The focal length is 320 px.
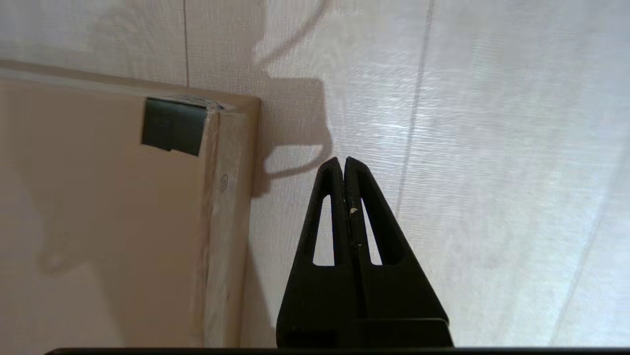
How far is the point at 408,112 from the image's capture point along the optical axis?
0.902 ft

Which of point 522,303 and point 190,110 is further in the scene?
point 522,303

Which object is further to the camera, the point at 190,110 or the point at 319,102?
the point at 319,102

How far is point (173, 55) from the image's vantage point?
27.0 centimetres

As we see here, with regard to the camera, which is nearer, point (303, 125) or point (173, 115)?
point (173, 115)

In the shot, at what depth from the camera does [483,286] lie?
339 millimetres

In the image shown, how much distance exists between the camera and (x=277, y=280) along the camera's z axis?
1.114ft

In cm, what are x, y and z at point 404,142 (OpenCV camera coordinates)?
(7.9, -3.3, 28.6)

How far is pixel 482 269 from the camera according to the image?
0.332 metres

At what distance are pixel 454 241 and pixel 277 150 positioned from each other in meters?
0.200

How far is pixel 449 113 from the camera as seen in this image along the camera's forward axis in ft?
0.900

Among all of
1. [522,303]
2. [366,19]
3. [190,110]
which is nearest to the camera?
[190,110]

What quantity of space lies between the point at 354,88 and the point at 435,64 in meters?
0.069

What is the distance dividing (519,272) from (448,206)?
0.375 ft

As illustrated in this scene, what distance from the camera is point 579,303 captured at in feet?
1.116

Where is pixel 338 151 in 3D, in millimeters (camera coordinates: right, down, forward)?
(20, -25, 290)

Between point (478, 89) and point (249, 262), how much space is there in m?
0.271

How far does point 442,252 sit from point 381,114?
158 millimetres

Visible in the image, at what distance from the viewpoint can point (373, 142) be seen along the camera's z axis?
0.286 meters

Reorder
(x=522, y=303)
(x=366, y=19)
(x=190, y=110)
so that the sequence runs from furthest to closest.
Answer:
(x=522, y=303) > (x=366, y=19) > (x=190, y=110)

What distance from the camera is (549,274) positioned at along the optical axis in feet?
1.087

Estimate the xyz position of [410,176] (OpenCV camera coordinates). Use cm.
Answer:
(8.9, -0.2, 29.8)

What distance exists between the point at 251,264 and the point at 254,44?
0.215 metres
